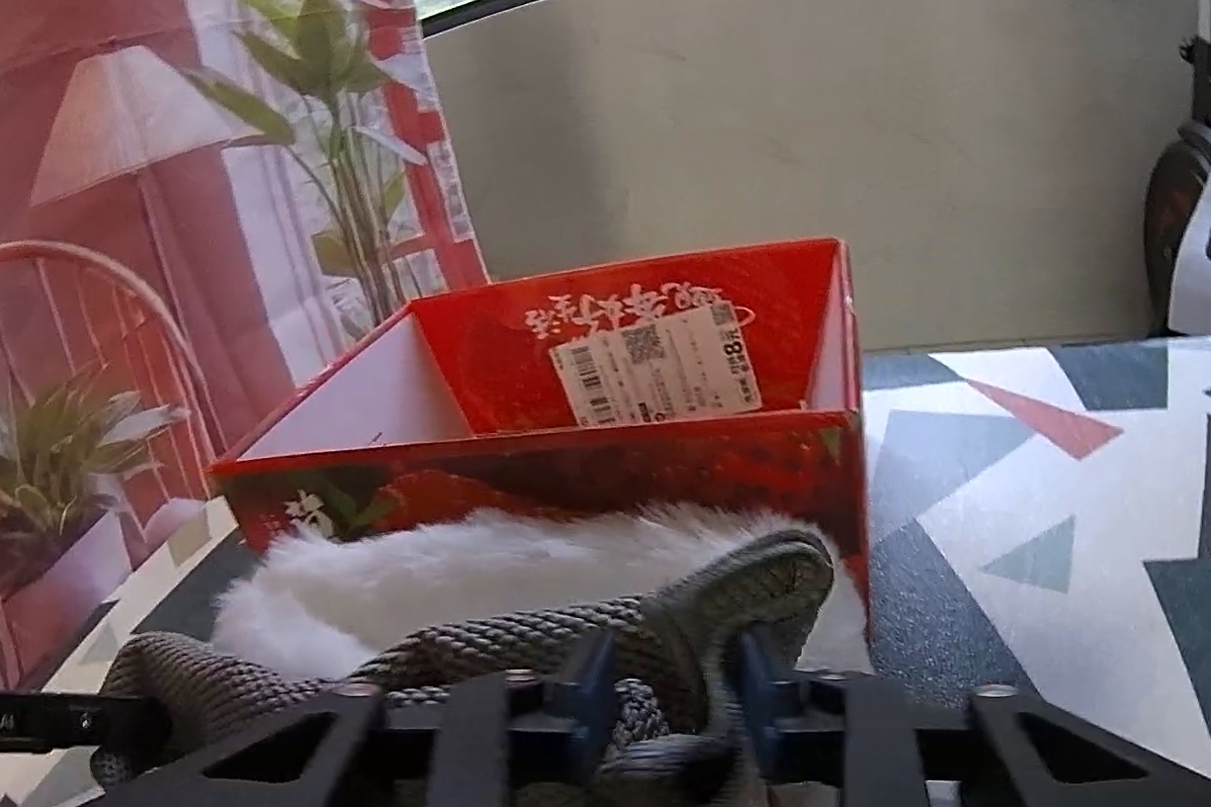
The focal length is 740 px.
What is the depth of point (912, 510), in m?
0.40
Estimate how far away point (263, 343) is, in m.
0.67
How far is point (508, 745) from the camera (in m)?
0.08
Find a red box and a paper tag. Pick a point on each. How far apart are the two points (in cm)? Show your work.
Red box: pixel (450, 413), depth ≈ 52.7 cm
Paper tag: pixel (680, 364), depth ≈ 48.4 cm
Offset in the image plane ≈ 17.1 cm
Depth offset = 52.7 − 48.4 = 4.3 cm
Straight-line distance = √(offset in the image plane² + depth offset²) = √(17.1² + 4.3²) = 17.6 cm
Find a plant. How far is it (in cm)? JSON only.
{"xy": [48, 467], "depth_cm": 43.7}
